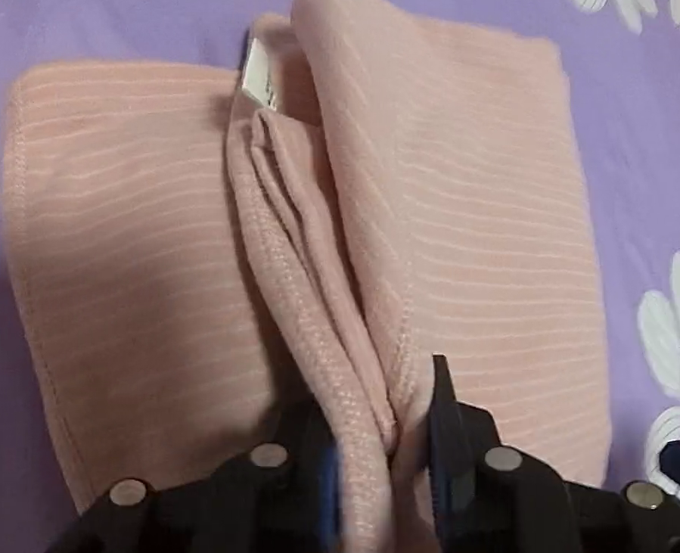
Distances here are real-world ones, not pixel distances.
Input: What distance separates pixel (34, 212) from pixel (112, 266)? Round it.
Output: 3 centimeters or so.
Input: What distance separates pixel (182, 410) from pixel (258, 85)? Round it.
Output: 9 centimeters or so.
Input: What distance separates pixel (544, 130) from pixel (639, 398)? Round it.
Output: 17 centimeters or so.
